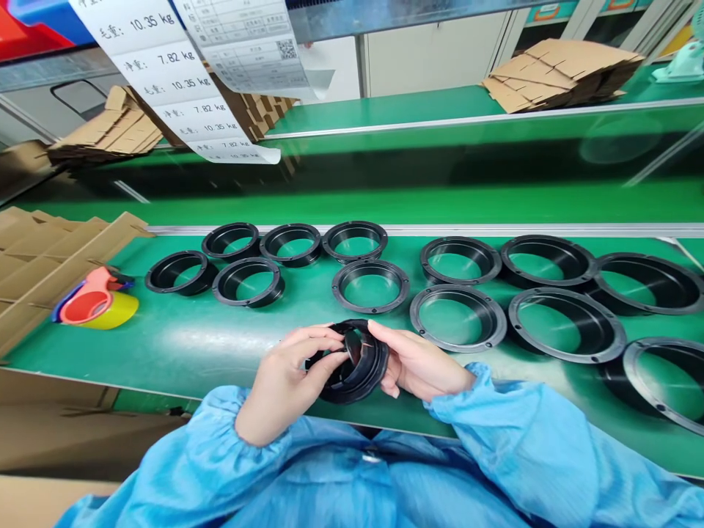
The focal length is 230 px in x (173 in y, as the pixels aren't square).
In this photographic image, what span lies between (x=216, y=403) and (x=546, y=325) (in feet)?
1.46

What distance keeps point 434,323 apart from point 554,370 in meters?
0.16

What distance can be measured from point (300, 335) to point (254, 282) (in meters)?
0.25

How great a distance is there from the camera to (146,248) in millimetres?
584

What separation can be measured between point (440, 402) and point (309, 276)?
33.8 cm

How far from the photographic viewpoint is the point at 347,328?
0.29 m

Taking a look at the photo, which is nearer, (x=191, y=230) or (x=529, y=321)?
(x=529, y=321)

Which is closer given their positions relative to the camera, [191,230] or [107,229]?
[107,229]

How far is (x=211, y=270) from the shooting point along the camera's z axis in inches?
19.19

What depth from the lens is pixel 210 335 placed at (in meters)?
0.41

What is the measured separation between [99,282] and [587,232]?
3.106 feet

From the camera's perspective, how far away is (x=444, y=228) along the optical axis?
515 mm

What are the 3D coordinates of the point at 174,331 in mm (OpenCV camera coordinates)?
(-327, 165, 424)

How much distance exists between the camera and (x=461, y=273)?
0.43 meters

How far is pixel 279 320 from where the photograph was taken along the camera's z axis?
40.5cm

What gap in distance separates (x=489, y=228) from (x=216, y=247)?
1.940 ft

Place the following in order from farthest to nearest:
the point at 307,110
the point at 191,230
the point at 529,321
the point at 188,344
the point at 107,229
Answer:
the point at 307,110 → the point at 191,230 → the point at 107,229 → the point at 188,344 → the point at 529,321

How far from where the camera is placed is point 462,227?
1.680 ft

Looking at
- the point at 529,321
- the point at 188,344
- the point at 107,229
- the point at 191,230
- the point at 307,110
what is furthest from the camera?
the point at 307,110

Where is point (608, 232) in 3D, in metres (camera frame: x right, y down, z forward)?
(0.468, -0.075, 0.438)

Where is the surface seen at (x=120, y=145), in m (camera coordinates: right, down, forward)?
(-1.001, -0.682, 0.976)

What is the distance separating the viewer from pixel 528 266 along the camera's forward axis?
1.340ft
